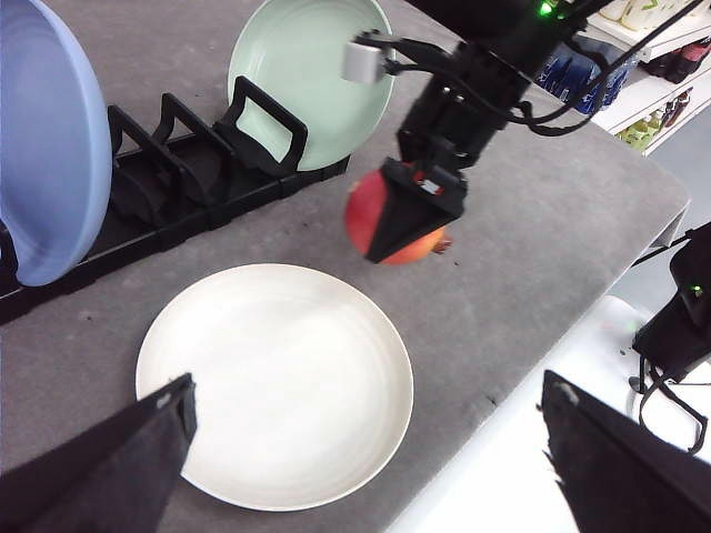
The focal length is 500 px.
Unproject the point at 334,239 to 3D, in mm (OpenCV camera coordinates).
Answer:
(-36, -27, 525)

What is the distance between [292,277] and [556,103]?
2.265 feet

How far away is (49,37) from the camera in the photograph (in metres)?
0.32

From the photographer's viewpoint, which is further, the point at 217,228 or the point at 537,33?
the point at 217,228

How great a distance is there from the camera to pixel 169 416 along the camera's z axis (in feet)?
0.35

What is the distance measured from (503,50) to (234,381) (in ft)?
0.97

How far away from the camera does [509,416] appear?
0.44 metres

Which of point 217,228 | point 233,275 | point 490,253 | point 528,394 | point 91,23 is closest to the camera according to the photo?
point 233,275

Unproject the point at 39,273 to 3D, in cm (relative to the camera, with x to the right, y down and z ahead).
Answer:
(-24.1, 0.6, 37.0)

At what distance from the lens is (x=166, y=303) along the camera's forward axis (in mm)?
419

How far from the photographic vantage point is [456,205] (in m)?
0.36

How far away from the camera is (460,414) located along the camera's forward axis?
0.42m

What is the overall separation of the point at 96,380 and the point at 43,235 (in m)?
0.12

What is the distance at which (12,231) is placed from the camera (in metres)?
0.40

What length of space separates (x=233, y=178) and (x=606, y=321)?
1.374 ft

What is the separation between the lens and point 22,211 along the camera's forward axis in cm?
40.0

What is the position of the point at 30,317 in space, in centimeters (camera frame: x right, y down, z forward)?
(-25.3, 3.8, 37.8)

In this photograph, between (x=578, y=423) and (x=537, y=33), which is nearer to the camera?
(x=578, y=423)

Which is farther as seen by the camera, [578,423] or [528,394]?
[528,394]

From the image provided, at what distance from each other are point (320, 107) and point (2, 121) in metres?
0.29

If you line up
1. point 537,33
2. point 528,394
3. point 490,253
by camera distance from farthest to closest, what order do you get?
1. point 490,253
2. point 528,394
3. point 537,33

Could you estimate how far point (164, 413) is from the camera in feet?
0.34

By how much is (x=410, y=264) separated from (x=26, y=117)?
354mm
